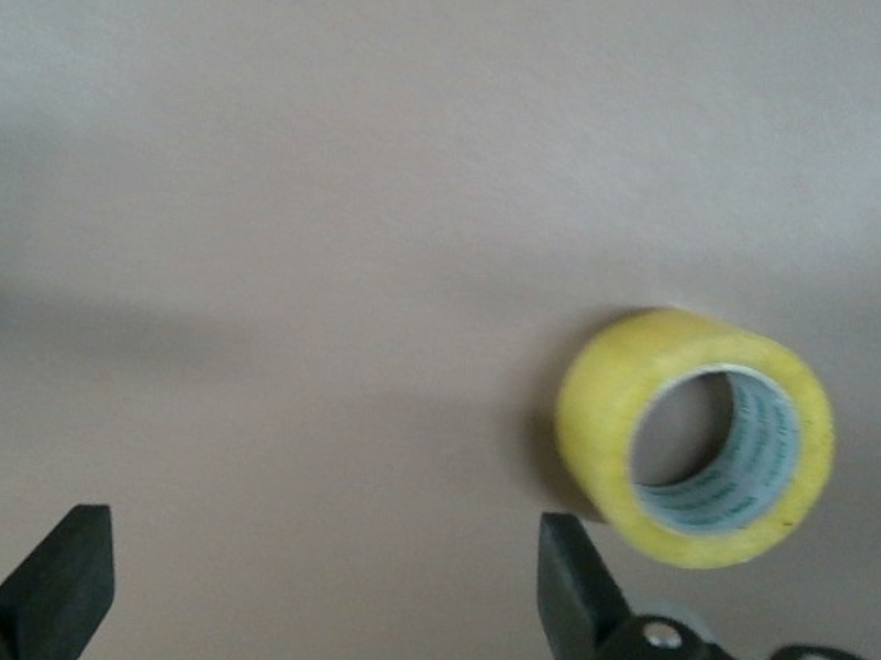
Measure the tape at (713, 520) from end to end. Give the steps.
Actual span ≈ 12.4 cm
Endpoints: (559, 395), (822, 487)
Span in the image = √((822 − 559)² + (487 − 395)²) = 279 px
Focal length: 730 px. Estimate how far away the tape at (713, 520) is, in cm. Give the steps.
Depth = focal length × actual span ÷ span in the image = 730 × 12.4 ÷ 279 = 32.4 cm
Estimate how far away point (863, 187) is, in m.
0.353
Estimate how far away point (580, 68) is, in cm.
33.1
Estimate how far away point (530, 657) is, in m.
0.373
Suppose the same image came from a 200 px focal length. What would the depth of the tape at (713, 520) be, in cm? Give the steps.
Depth = focal length × actual span ÷ span in the image = 200 × 12.4 ÷ 279 = 8.9 cm
